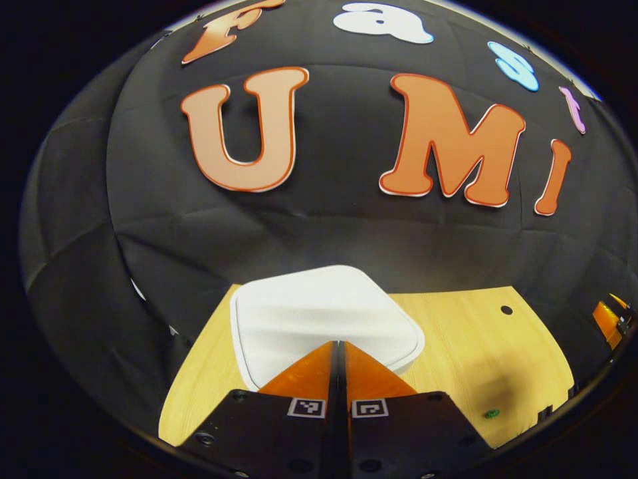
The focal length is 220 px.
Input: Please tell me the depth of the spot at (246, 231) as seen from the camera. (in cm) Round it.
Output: 55 cm
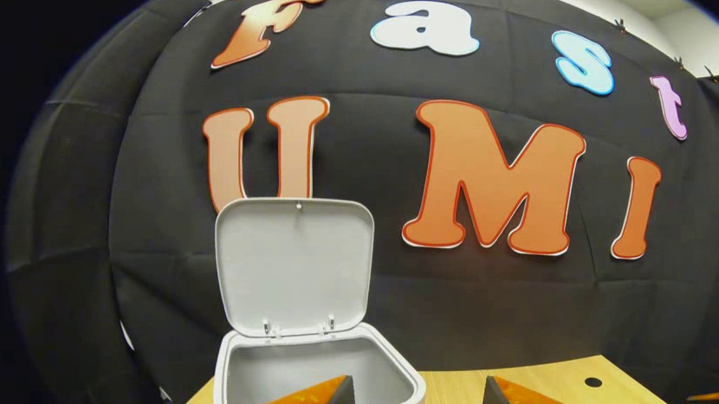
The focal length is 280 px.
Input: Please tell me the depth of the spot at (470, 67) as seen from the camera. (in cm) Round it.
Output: 47 cm
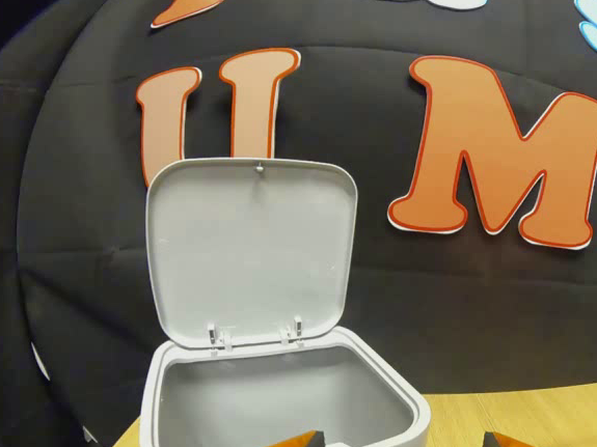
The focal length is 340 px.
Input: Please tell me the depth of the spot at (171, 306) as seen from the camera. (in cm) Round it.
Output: 31 cm
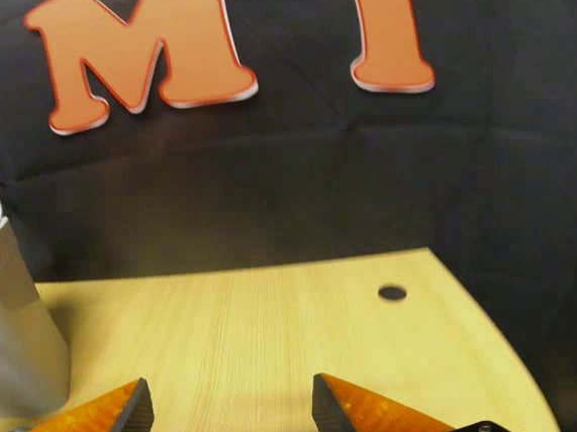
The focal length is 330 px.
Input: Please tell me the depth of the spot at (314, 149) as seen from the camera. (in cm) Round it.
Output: 53 cm
